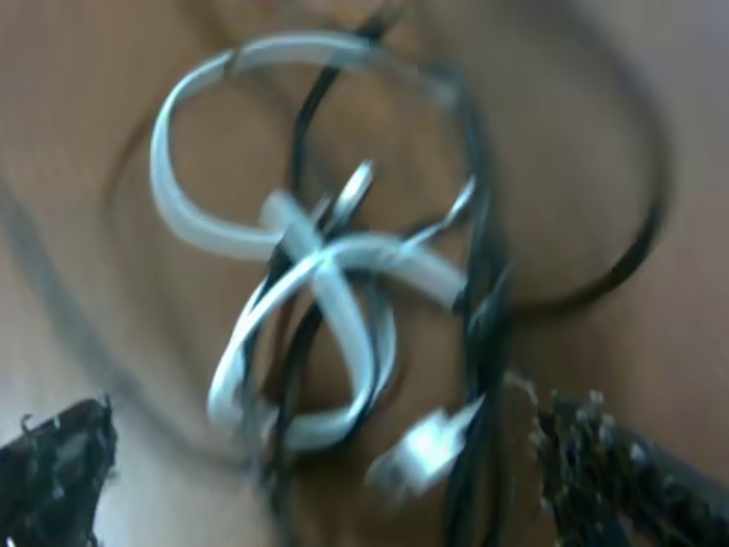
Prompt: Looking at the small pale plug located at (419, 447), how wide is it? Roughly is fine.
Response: Best guess: 2 cm.

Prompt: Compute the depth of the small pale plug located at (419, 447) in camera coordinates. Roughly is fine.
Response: Roughly 19 cm from the viewpoint.

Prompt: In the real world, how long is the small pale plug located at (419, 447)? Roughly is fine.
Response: I'd put the small pale plug located at (419, 447) at 5 cm.

